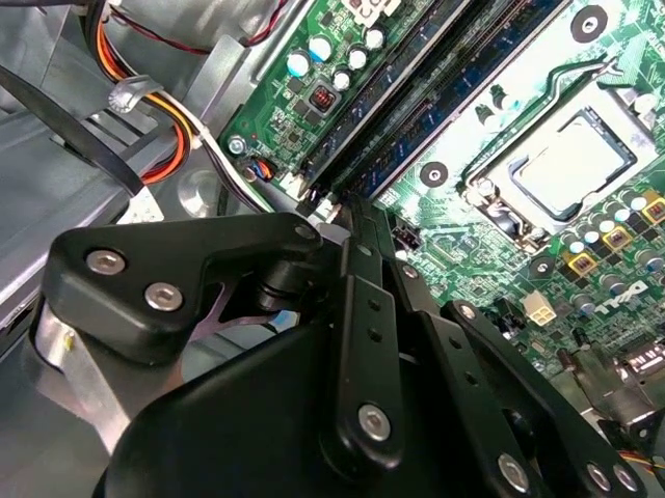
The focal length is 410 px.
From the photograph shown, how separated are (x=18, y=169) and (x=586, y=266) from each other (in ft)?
0.72

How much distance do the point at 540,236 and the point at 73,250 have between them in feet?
0.60

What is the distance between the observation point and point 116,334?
0.07 meters

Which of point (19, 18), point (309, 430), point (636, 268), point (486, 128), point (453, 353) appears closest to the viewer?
point (309, 430)

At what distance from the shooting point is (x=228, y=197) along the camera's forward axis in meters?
0.20

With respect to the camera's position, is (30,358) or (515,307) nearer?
(30,358)

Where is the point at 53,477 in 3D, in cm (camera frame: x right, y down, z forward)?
(-10.6, 8.8, 15.5)

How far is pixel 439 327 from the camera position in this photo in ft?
0.32

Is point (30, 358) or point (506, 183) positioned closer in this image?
point (30, 358)

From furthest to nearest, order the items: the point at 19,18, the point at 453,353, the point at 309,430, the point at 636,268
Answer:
1. the point at 636,268
2. the point at 19,18
3. the point at 453,353
4. the point at 309,430

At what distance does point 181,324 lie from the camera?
7.2 centimetres

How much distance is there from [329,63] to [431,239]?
92 mm

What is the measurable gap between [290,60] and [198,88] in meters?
0.04

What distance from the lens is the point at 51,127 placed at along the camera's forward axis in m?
0.10

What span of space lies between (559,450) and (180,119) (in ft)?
0.49

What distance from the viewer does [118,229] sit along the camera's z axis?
0.08m

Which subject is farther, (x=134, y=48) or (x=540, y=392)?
(x=134, y=48)

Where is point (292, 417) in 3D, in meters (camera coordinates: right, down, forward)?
(-0.006, 0.028, 0.067)

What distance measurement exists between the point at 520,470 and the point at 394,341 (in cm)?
3.1

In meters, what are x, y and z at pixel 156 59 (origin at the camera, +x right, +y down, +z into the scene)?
(-0.073, -0.078, 0.170)

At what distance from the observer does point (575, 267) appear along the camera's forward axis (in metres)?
0.19

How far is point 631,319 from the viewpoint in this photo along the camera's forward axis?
0.22 m

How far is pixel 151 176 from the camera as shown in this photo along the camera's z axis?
148 millimetres
